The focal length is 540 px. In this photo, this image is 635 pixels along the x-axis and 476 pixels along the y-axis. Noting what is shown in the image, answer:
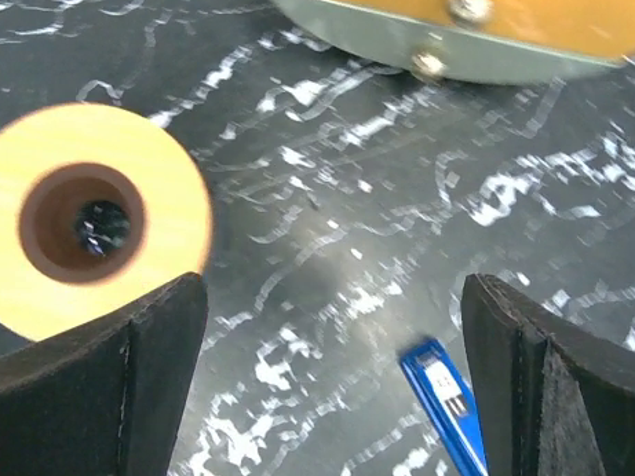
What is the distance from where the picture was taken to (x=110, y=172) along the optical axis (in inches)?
10.79

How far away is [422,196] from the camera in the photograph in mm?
391

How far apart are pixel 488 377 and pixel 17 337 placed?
1.148ft

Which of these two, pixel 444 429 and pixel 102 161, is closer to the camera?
pixel 102 161

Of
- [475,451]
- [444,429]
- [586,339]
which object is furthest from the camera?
[444,429]

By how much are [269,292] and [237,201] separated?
0.221 feet

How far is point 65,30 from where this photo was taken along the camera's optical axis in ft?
1.260

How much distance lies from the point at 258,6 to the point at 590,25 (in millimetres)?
230

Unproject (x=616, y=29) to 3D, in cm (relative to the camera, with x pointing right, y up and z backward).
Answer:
(15.6, 10.9, -26.6)

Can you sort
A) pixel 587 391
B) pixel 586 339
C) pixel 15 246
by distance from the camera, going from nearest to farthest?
pixel 587 391 → pixel 586 339 → pixel 15 246

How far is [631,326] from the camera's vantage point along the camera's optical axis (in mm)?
395

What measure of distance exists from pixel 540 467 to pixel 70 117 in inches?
10.39

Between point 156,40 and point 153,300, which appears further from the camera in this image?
point 156,40

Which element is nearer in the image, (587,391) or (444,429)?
(587,391)

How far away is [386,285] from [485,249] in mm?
79

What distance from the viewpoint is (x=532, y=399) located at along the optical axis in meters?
0.092

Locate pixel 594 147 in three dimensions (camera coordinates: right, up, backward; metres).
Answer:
(0.214, 0.070, -0.399)

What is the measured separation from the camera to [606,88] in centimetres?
40.1

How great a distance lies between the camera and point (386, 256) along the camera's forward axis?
38.8 cm

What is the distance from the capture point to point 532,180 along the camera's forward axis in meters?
0.396

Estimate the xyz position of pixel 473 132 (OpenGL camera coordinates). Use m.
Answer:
(0.116, 0.079, -0.395)

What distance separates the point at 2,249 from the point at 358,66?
0.835 ft

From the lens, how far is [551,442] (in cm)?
8.4
